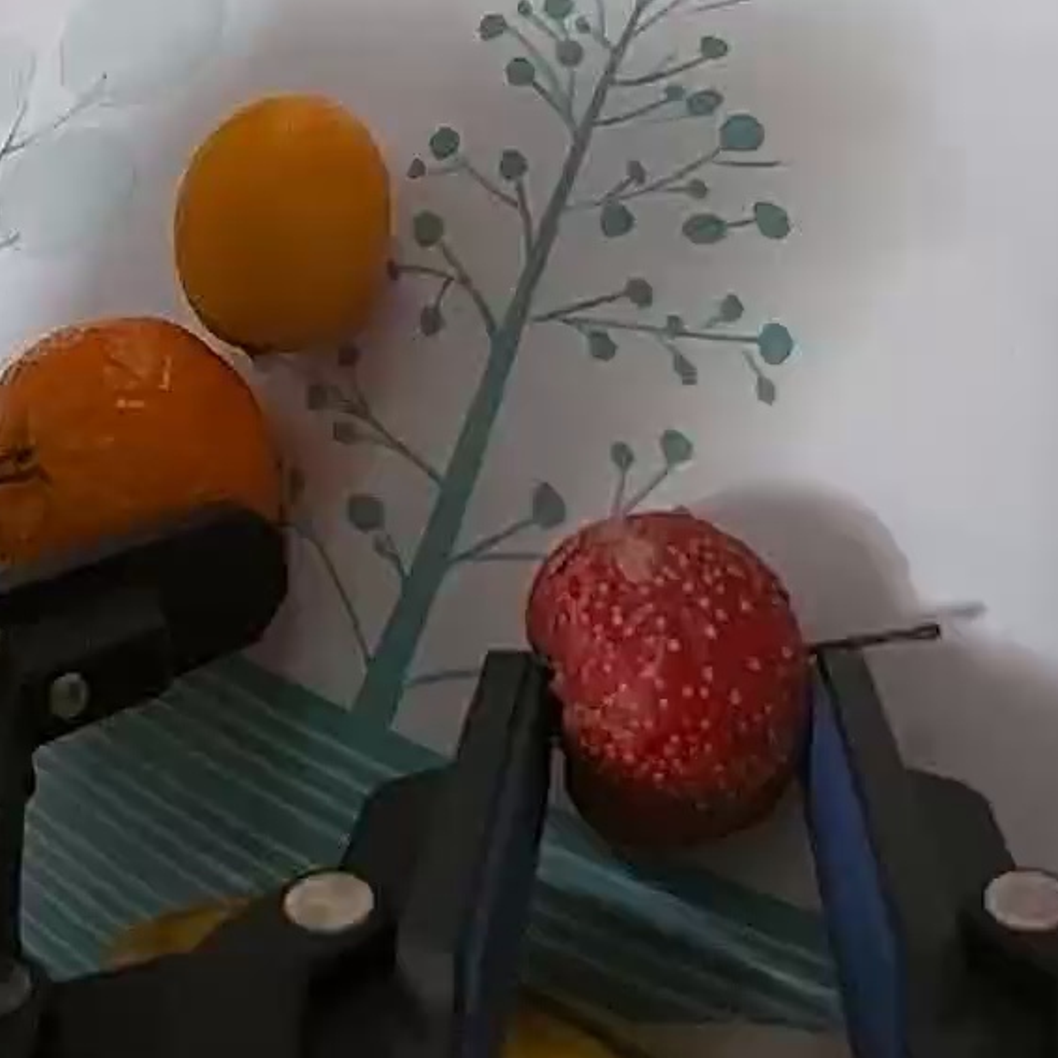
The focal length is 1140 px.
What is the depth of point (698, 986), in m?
0.123
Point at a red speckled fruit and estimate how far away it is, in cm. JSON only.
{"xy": [671, 638], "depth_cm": 10.9}
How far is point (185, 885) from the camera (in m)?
0.140
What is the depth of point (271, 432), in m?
0.161
